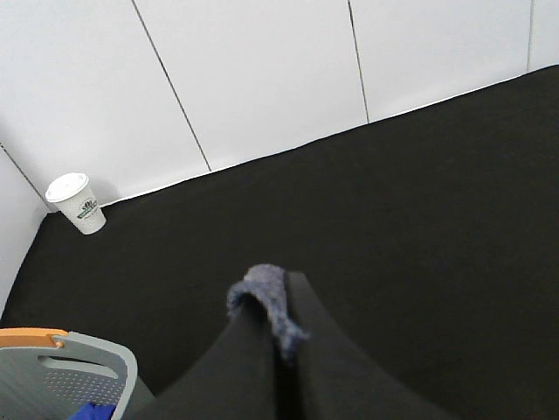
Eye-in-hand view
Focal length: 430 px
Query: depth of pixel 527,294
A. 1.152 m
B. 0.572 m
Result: B
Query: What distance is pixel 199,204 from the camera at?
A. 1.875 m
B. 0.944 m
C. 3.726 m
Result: B
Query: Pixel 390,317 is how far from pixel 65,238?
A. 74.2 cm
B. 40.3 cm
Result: A
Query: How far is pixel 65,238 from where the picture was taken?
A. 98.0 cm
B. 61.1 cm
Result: A
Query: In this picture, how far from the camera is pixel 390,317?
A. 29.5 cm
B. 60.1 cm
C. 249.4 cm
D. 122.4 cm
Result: B
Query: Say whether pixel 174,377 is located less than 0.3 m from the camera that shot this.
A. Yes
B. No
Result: B
